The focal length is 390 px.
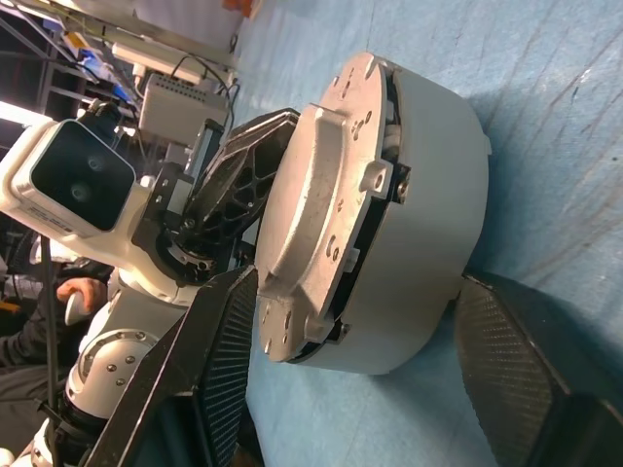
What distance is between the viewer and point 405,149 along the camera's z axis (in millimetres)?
86

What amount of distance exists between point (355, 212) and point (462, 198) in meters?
0.026

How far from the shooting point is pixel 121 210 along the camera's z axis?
0.170 m

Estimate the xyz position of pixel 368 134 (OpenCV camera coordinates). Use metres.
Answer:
(0.014, -0.023, 0.088)

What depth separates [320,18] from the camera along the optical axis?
0.309 meters

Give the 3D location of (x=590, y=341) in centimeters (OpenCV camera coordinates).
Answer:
(5.5, 2.0, 7.4)

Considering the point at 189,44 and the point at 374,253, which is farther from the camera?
the point at 189,44

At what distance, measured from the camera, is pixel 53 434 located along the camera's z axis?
234 mm

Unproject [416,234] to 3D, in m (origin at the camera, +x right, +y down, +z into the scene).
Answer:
(0.024, 0.000, 0.086)

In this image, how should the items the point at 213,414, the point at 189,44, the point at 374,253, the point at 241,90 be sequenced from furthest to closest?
the point at 189,44
the point at 241,90
the point at 374,253
the point at 213,414

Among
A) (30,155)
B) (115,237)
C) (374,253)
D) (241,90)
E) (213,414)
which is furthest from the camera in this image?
(241,90)

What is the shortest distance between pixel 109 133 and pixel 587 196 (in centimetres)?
20.5

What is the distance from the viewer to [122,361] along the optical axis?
222 mm

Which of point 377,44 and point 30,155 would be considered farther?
point 377,44

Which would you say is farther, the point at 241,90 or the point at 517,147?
the point at 241,90

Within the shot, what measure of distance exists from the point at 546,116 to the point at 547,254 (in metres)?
0.035

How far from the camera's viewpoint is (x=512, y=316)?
71 mm

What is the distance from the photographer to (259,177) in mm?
139

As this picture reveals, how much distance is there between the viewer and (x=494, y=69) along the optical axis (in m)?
0.114

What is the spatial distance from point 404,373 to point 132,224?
13.1cm

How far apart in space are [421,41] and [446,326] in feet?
0.385

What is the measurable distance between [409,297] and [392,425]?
0.175 feet

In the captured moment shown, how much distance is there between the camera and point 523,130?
99 millimetres
